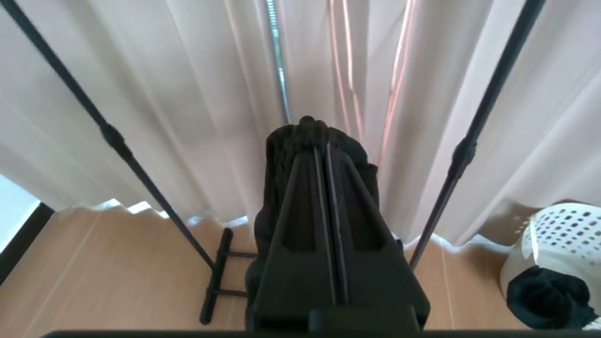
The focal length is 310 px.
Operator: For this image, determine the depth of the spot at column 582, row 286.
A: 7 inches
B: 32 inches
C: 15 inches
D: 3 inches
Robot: B: 32 inches
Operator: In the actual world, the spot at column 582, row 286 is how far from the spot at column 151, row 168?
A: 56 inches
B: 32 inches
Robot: A: 56 inches
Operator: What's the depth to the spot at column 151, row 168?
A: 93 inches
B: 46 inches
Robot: B: 46 inches
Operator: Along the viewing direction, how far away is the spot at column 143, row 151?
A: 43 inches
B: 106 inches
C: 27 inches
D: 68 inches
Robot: A: 43 inches
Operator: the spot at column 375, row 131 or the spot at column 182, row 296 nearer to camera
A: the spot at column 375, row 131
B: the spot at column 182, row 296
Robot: A: the spot at column 375, row 131
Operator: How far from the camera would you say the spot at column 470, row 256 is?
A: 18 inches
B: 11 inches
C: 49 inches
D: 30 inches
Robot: C: 49 inches
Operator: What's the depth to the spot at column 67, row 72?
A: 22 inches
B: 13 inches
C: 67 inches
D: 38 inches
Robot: A: 22 inches
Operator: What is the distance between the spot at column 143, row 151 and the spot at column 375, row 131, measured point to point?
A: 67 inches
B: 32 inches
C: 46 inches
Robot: B: 32 inches
